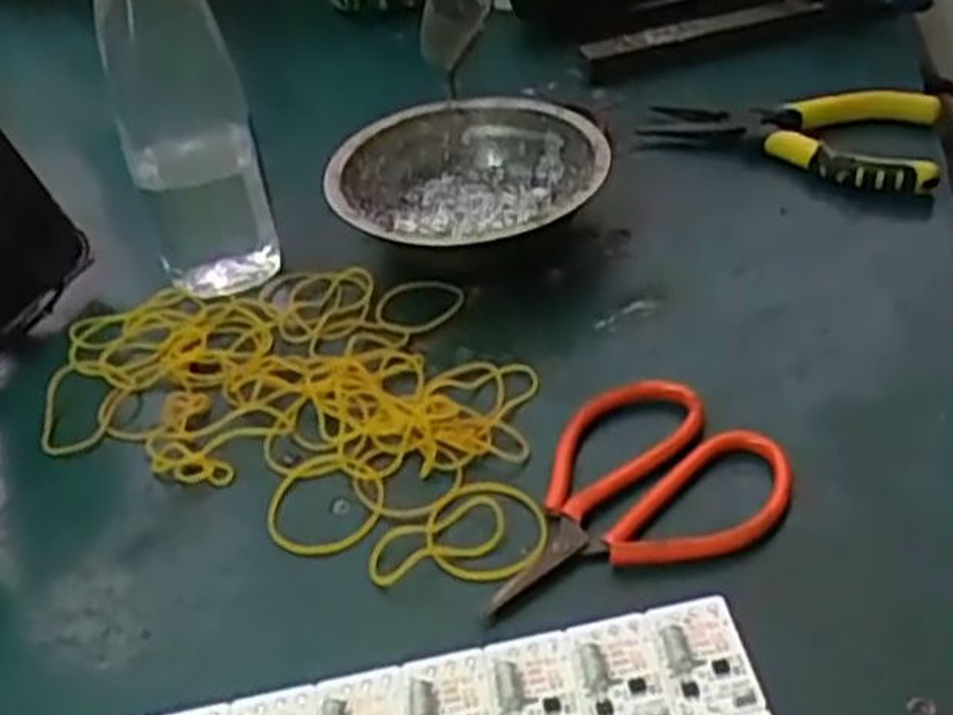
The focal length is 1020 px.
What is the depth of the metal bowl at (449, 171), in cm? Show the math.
Edges: (323, 190), (612, 153)
Physical size ~ 13.5 cm
Size in the image = sqrt((612 - 323)**2 + (190 - 153)**2) = 291 px
Depth = focal length * physical size / size in the image = 1020 * 13.5 / 291 = 47.3 cm
